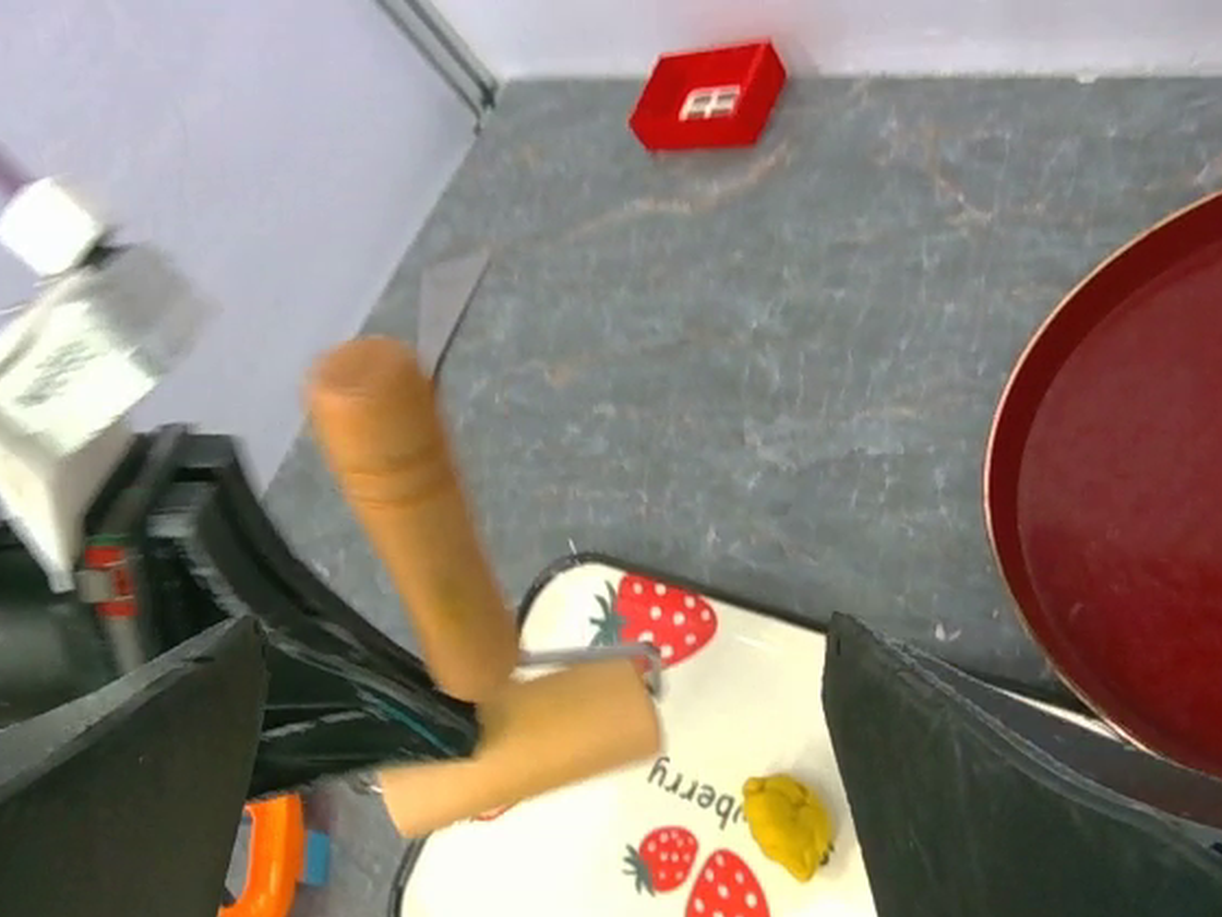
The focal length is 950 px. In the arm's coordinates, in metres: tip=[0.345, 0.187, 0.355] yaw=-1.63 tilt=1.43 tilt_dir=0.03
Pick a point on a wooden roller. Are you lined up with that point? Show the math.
Wooden roller: pixel (380, 431)
Where the gripper would land if it went straight down: (999, 903)
Error right in the picture ≈ -0.049 m
Error up in the picture ≈ 0.063 m
Picture right, in the arm's axes = (cos(yaw), sin(yaw)) = (cos(-1.63), sin(-1.63)) = (-0.059, -0.998)
Picture up, in the arm's axes = (-sin(yaw), cos(yaw)) = (0.998, -0.059)
Move = error right * picture right + error up * picture up = -0.049 * (-0.059, -0.998) + 0.063 * (0.998, -0.059) = (0.066, 0.045) m
Goal = tip + move = (0.345, 0.187) + (0.066, 0.045) = (0.411, 0.232) m
Length of the move = sqrt(0.066^2 + 0.045^2) = 0.080 m
Lined up (within 0.02 m)? 0.080 >= 0.02, so no
